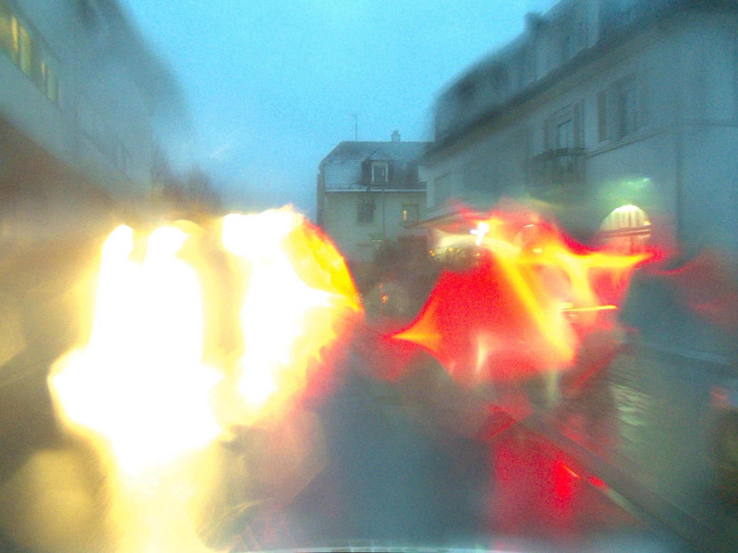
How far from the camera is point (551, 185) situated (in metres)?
25.2

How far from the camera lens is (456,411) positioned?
8114 millimetres

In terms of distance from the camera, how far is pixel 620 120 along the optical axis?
21.4 metres

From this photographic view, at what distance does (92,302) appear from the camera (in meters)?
27.6

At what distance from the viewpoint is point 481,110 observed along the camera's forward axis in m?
32.5

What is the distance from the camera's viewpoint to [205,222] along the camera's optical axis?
4535cm

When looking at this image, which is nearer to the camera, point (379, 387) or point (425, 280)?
point (379, 387)

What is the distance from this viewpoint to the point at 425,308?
1911 centimetres

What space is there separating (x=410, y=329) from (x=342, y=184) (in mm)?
32695

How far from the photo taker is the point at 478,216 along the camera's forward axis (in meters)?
32.3

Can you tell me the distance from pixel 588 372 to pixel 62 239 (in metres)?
17.8

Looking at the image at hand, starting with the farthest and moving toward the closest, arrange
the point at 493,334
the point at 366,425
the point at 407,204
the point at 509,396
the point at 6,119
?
the point at 407,204 > the point at 6,119 > the point at 493,334 > the point at 509,396 > the point at 366,425

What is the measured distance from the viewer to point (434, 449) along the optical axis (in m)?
6.42

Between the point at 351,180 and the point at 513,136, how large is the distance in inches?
931

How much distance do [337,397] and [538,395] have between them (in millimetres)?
2400

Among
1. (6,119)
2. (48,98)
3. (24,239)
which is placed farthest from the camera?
(24,239)

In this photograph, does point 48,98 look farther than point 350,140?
No

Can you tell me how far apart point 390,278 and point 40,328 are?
9229 mm

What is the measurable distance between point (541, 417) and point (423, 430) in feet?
4.53

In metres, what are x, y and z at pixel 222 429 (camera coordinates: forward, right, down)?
(7.25, -1.43, 1.43)

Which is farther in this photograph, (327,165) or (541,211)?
(327,165)

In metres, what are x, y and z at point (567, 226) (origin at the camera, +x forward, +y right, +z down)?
(25.12, 6.65, -1.61)

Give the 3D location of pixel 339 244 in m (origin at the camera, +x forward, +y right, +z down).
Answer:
(50.56, -1.98, -2.03)
